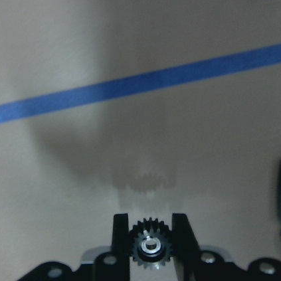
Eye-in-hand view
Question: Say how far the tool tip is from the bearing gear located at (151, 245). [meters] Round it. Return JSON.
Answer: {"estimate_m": 0.01}

